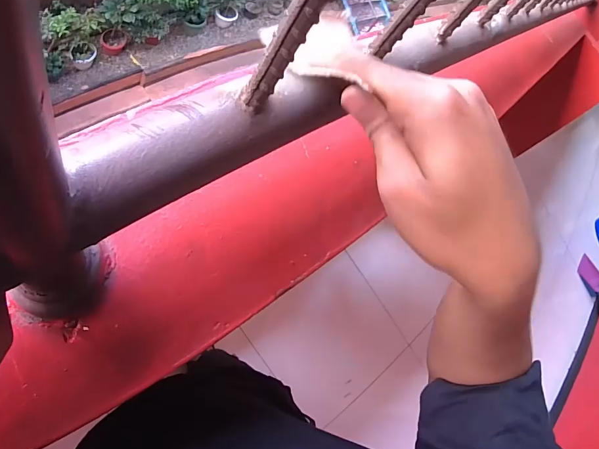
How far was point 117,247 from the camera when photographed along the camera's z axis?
0.23 m

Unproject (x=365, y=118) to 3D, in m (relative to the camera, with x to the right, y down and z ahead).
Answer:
(0.034, -0.053, 0.195)

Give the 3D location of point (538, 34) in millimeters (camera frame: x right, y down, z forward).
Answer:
(539, -400, 705)

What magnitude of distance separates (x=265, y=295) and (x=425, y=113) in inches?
6.15

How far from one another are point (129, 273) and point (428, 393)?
267mm

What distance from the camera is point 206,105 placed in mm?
180

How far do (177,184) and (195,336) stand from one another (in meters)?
0.10

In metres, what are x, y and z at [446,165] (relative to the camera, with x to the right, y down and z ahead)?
(0.062, -0.024, 0.162)

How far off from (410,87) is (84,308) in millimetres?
209

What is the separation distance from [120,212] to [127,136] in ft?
0.11

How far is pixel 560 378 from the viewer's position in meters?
2.08

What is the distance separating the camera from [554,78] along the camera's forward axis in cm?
119.8

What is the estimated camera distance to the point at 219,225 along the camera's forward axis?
263 millimetres

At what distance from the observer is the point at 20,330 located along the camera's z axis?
187 millimetres

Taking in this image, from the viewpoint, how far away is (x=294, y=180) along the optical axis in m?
0.30

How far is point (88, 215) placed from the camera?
14.8 cm

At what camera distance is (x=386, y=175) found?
0.18 m
